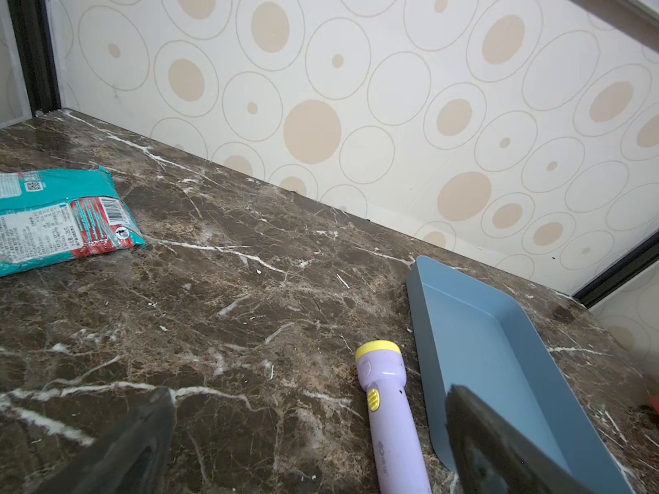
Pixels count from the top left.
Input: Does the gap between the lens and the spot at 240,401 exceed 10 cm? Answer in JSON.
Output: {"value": true}
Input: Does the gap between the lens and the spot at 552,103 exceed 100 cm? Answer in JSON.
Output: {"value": false}
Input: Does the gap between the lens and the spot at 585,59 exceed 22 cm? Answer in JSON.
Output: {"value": true}
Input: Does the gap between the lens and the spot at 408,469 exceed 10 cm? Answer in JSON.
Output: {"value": true}
